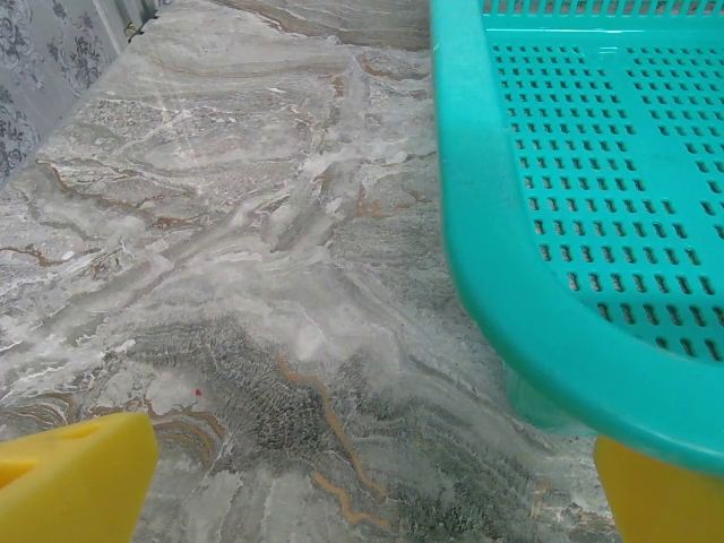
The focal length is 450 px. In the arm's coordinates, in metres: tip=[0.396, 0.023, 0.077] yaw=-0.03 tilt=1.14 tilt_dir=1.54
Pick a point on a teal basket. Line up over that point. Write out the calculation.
Teal basket: pixel (582, 108)
Where the gripper would land: (375, 504)
Offset right in the image: about 0.124 m
Offset up in the image: about 0.208 m
Image right, in the arm's axes = (cos(yaw), sin(yaw)) = (cos(-0.03), sin(-0.03)) = (1.000, -0.030)
Image up, in the arm's axes = (-sin(yaw), cos(yaw)) = (0.030, 1.000)
Move = offset right * image right + offset up * image up = 0.124 * (1.000, -0.030) + 0.208 * (0.030, 1.000) = (0.130, 0.204) m
New position = tip + move = (0.396, 0.023) + (0.130, 0.204) = (0.526, 0.227) m
Distance to move = sqrt(0.130^2 + 0.204^2) = 0.242 m
Lined up to begin with (within 0.02 m)? 0.242 >= 0.02, so no
